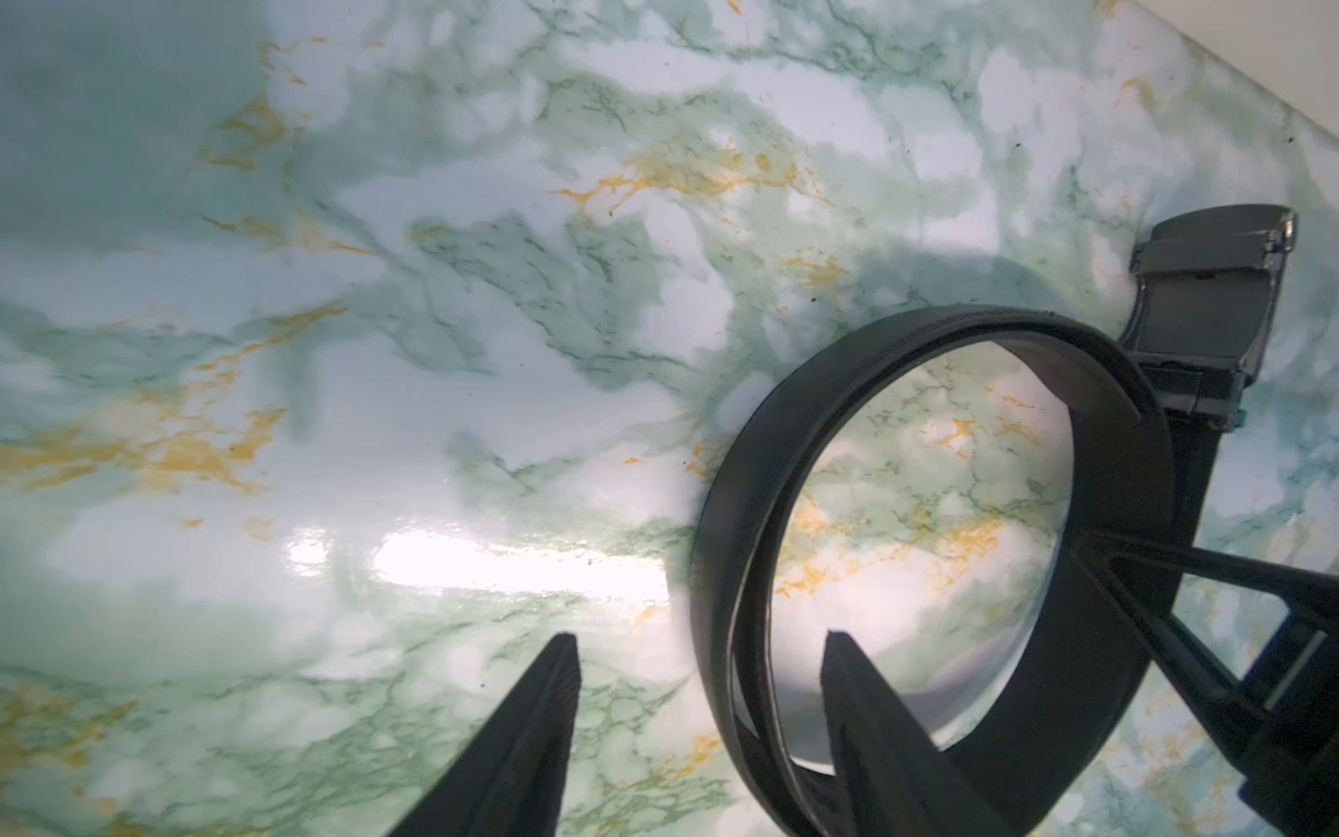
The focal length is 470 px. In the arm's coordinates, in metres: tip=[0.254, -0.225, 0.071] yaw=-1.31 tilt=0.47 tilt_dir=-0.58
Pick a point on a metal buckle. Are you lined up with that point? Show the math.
Metal buckle: at (1217, 289)
Going straight down, the gripper lands at: (623, 535)
Gap right in the image ≈ 0.232 m
Gap up in the image ≈ 0.073 m
Image right, in the arm's axes = (cos(yaw), sin(yaw)) = (cos(-1.31), sin(-1.31)) = (0.258, -0.966)
Image up, in the arm's axes = (-sin(yaw), cos(yaw)) = (0.966, 0.258)
Move = gap right * image right + gap up * image up = 0.232 * (0.258, -0.966) + 0.073 * (0.966, 0.258) = (0.130, -0.205) m
Target = tip + move = (0.254, -0.225) + (0.130, -0.205) = (0.384, -0.430) m
Distance to move = sqrt(0.130^2 + (-0.205)^2) = 0.243 m
Lined up (within 0.02 m)? 0.243 >= 0.02, so no
